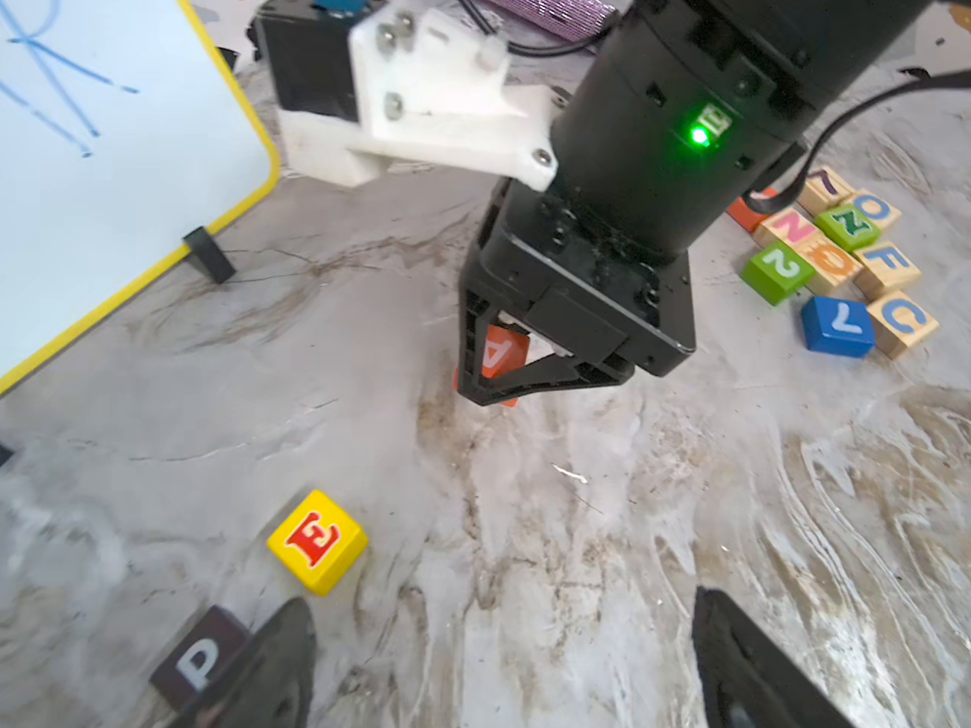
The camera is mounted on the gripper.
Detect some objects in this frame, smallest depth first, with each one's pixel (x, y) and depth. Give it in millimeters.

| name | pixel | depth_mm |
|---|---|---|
| wooden letter block | [218, 637] | 196 |
| wooden letter block | [319, 541] | 212 |
| blue letter block | [834, 327] | 287 |
| wooden letter block | [900, 324] | 289 |
| green letter block | [777, 272] | 308 |
| wooden letter block | [885, 270] | 312 |
| wooden letter block | [833, 266] | 312 |
| green letter block | [846, 226] | 326 |
| wooden letter block | [884, 215] | 338 |

